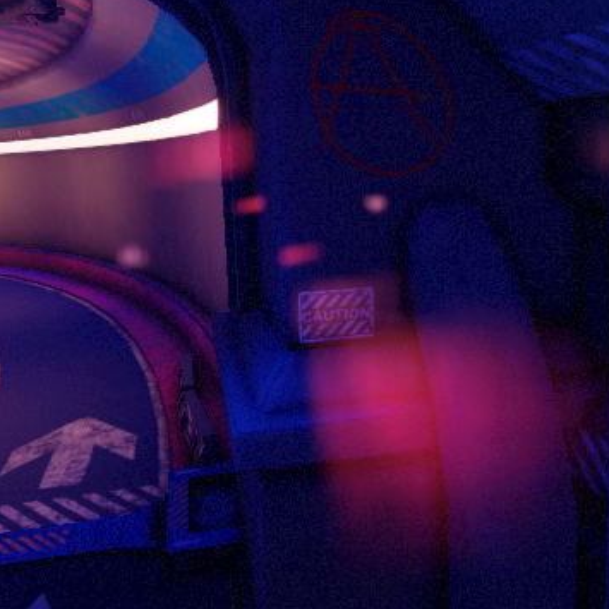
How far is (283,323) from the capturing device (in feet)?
21.4

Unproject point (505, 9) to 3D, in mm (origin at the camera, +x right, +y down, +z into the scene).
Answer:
(2010, -2985, 5280)

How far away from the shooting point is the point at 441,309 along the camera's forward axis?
19.6 ft

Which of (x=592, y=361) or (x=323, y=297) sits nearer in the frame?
(x=323, y=297)

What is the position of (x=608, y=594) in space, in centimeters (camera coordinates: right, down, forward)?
(175, 164, 361)

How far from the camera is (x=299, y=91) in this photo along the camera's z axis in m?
5.74

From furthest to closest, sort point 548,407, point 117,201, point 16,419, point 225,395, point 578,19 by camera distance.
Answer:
1. point 117,201
2. point 16,419
3. point 225,395
4. point 548,407
5. point 578,19

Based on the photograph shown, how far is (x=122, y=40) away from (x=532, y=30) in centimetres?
1418

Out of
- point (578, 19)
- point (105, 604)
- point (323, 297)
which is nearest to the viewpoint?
point (578, 19)

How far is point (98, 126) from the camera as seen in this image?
2648cm

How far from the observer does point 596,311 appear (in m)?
6.84

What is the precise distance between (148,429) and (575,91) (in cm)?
1258

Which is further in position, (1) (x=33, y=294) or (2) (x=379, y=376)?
(1) (x=33, y=294)

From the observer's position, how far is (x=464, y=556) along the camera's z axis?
594 centimetres

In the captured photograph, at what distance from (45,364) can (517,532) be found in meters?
17.5

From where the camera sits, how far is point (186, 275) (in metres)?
21.7

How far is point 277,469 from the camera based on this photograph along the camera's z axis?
6.06m

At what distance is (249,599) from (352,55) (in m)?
8.07

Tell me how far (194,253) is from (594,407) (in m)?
15.6

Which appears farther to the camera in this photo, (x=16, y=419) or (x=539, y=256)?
(x=16, y=419)

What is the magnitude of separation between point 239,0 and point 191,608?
9.01m

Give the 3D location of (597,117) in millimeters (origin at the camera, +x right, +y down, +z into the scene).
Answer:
(3060, -1995, 5733)

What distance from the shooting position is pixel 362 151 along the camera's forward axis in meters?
6.07
